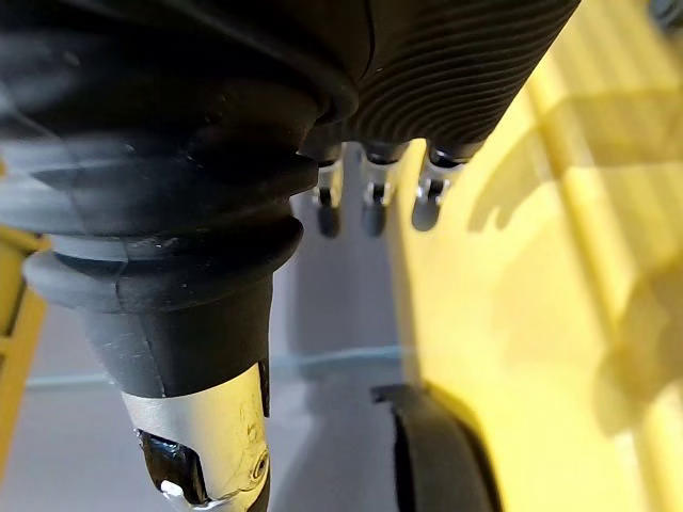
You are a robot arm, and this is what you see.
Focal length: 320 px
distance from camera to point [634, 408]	0.093 meters
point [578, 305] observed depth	0.111 meters
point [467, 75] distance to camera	0.070 meters
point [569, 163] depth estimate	0.118 meters
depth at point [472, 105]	0.081 meters
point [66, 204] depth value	0.045 meters
